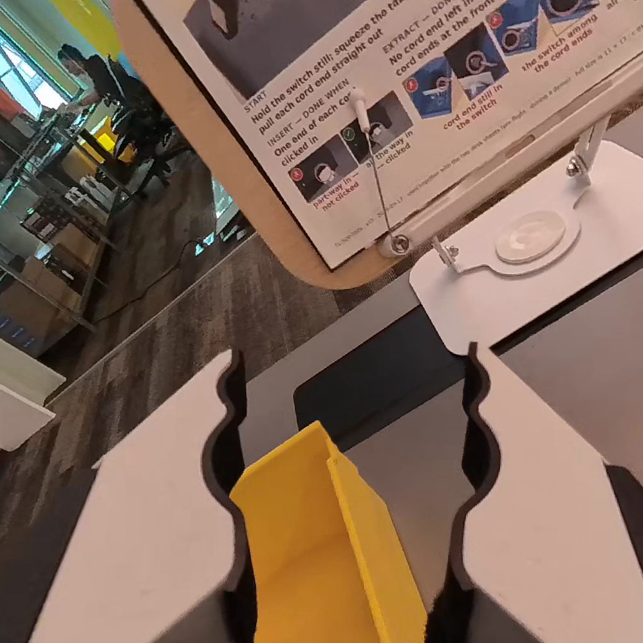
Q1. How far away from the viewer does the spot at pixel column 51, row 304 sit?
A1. 329.5 centimeters

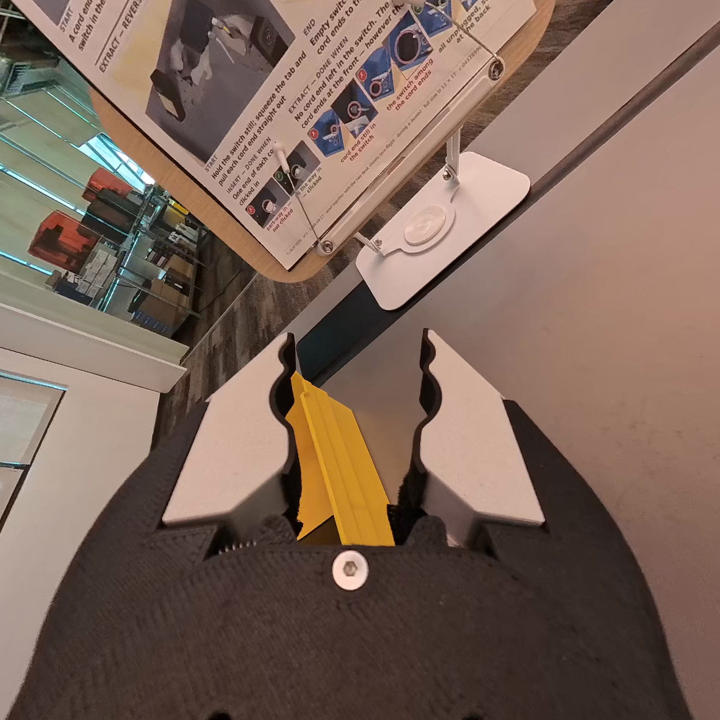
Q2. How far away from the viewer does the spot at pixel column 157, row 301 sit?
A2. 313.6 centimeters

